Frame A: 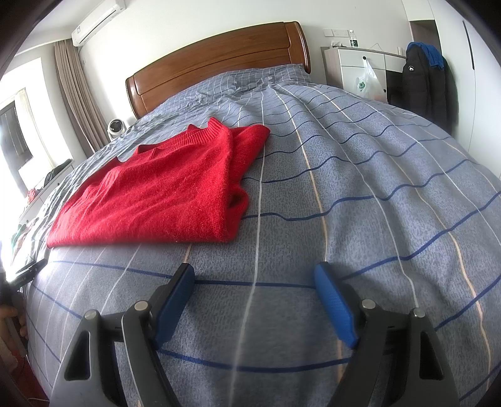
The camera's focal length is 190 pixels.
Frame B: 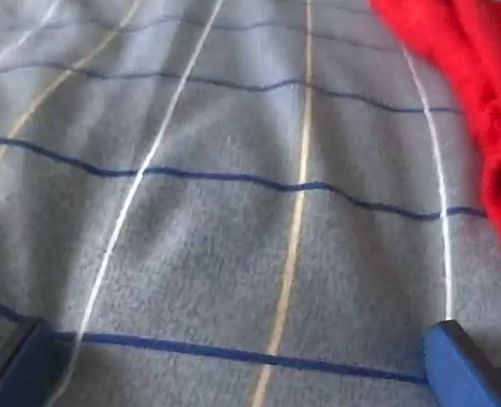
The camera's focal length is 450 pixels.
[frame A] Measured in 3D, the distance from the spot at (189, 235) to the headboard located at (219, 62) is 168.0 centimetres.
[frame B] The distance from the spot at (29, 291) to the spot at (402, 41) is 19.2 centimetres.
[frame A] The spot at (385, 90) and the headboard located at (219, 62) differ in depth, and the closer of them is the spot at (385, 90).
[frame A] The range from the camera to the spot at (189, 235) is 12.5 centimetres.
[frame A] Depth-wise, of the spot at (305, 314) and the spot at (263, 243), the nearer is the spot at (305, 314).
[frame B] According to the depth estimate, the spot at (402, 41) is 20.0 centimetres from the camera.
